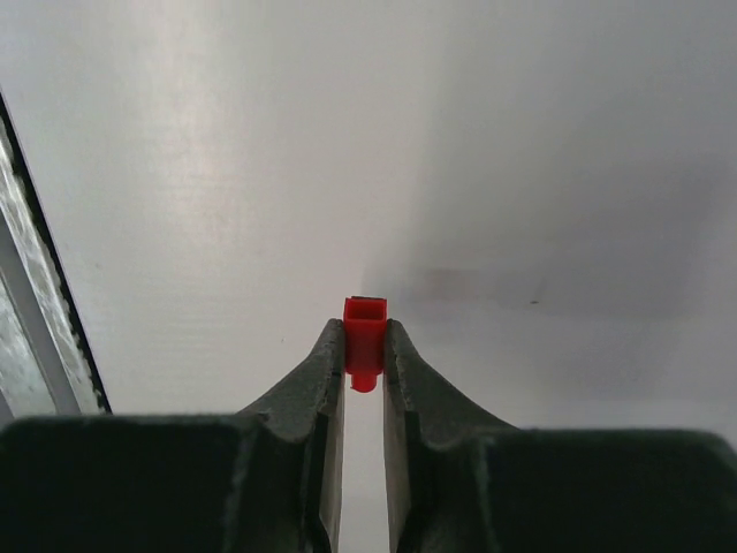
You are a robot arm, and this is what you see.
the point at (336, 301) z-depth	171 millimetres
straight-line distance the point at (152, 387) to the point at (295, 221)	99 millimetres
distance from camera to the point at (503, 463)	33 millimetres
camera range to the point at (152, 387)	189 millimetres
